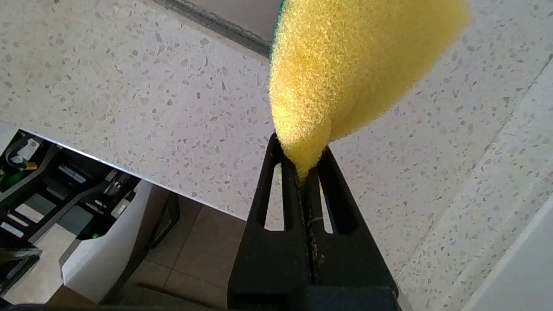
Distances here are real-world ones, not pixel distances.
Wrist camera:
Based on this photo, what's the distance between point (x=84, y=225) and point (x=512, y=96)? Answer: The distance is about 1111 millimeters.
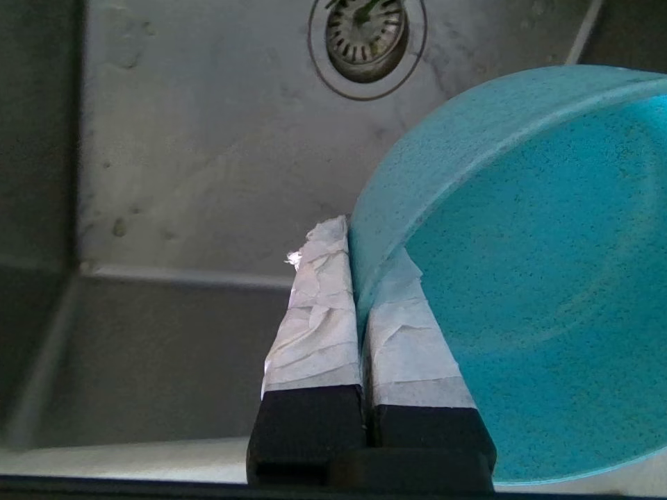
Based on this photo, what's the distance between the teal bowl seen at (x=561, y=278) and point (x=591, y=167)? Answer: The distance is about 40 millimeters.
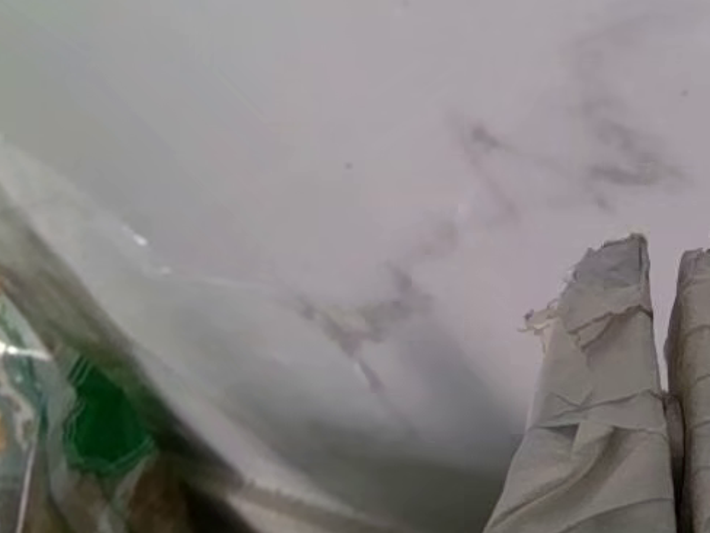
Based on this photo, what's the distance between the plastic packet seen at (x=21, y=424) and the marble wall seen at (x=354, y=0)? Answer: The distance is about 367 millimeters.
